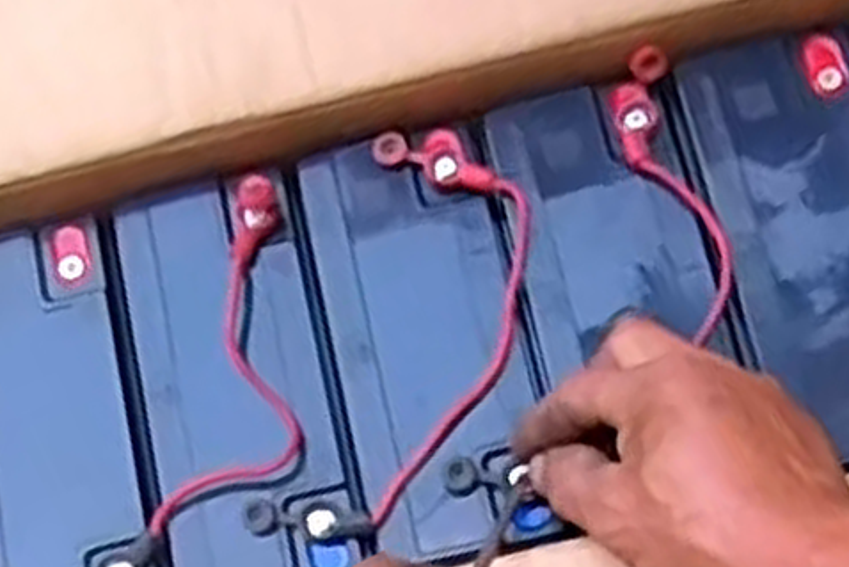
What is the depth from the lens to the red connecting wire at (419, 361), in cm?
53.3
